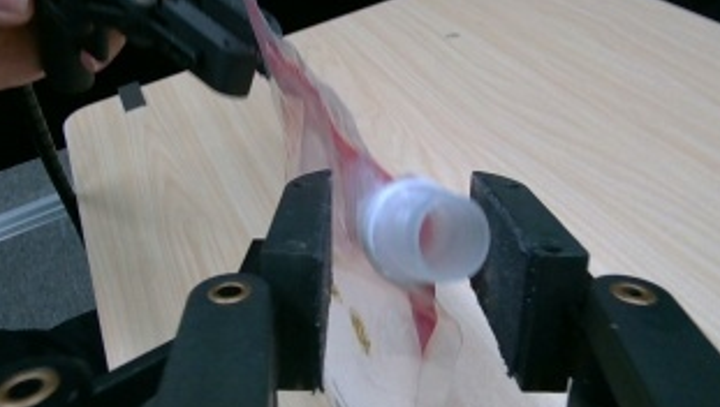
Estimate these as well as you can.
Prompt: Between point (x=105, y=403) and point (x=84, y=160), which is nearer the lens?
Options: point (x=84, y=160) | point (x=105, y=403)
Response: point (x=105, y=403)

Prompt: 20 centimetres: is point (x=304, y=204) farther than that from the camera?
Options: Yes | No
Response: No

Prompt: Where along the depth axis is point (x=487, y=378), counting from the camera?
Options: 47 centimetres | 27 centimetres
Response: 27 centimetres

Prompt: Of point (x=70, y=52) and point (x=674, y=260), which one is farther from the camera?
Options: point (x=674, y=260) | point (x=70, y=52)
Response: point (x=674, y=260)

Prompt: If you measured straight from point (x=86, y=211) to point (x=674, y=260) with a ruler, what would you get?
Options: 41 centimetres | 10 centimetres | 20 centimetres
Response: 41 centimetres

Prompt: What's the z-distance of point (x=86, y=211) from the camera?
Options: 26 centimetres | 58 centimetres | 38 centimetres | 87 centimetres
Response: 38 centimetres

